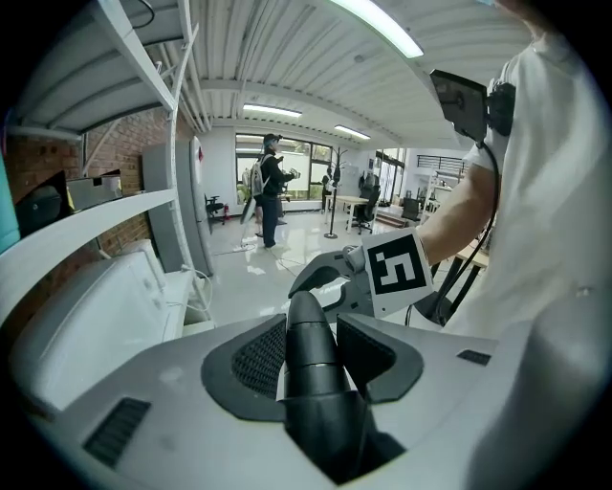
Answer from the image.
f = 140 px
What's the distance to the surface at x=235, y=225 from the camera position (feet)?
11.0

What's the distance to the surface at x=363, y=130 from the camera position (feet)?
11.6

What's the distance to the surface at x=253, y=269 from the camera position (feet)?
5.9

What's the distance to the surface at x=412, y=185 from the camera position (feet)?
17.9

